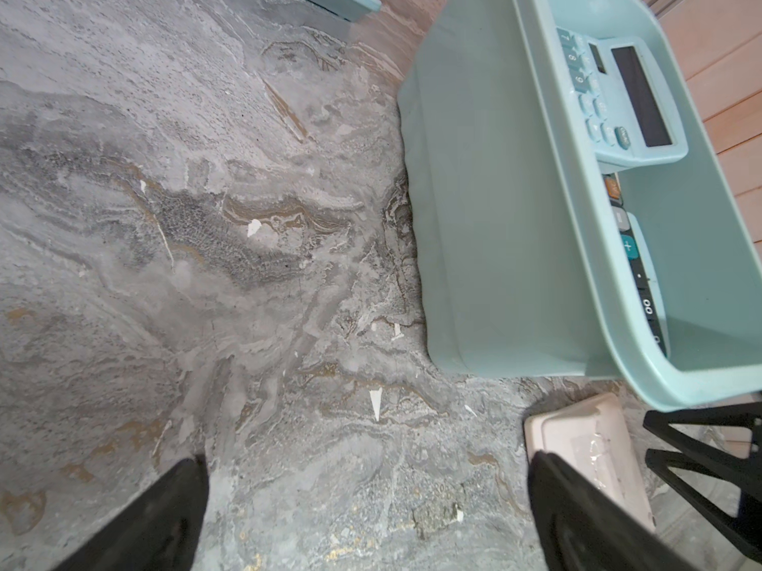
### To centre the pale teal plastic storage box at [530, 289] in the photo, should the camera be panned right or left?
right

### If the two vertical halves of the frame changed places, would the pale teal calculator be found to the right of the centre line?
no

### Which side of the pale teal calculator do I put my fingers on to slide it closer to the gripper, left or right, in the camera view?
right

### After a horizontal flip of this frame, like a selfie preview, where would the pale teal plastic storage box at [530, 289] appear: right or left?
left

